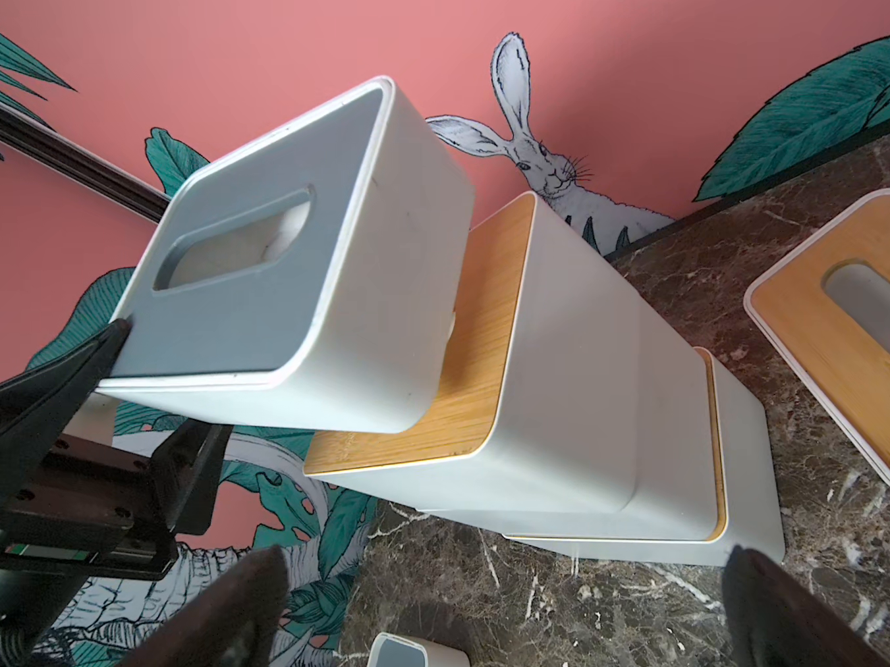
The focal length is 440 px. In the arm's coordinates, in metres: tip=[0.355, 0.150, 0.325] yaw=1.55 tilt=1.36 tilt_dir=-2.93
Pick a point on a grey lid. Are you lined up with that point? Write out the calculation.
Grey lid: pixel (234, 320)
Going straight down, the gripper lands: below the picture
Gap right in the picture: about -0.073 m
Gap up in the picture: about 0.080 m
Picture right, in the arm's axes = (cos(yaw), sin(yaw)) = (cos(1.55), sin(1.55)) = (0.021, 1.000)
Picture up, in the arm's axes = (-sin(yaw), cos(yaw)) = (-1.000, 0.021)
Move = gap right * picture right + gap up * picture up = -0.073 * (0.021, 1.000) + 0.080 * (-1.000, 0.021) = (-0.082, -0.071) m
New position = tip + move = (0.355, 0.150) + (-0.082, -0.071) = (0.273, 0.079) m
Distance to move = sqrt((-0.082)^2 + (-0.071)^2) = 0.108 m
Lined up (within 0.02 m)? 0.108 >= 0.02, so no
